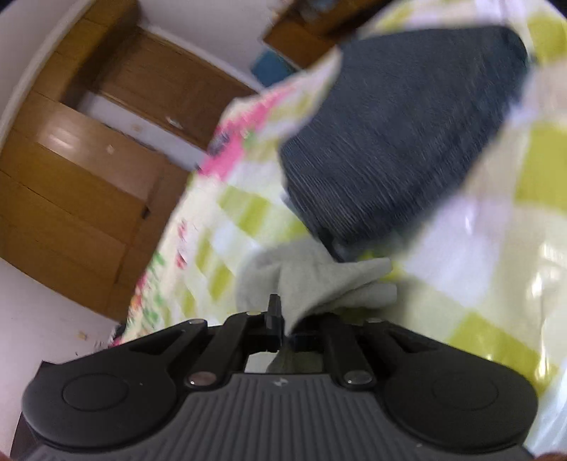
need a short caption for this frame Robot gripper pinching a grey cloth
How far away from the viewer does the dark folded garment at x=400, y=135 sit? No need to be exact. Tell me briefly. 0.15 m, roughly.
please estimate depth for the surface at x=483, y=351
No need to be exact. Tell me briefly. 0.08 m.
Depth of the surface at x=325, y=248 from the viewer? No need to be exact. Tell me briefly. About 0.16 m.
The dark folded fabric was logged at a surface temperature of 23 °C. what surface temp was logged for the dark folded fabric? It was logged at 23 °C.
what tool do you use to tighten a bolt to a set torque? A torque wrench
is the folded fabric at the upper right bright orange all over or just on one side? Neither, it's dark grey-blue.
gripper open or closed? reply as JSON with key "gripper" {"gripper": "closed"}
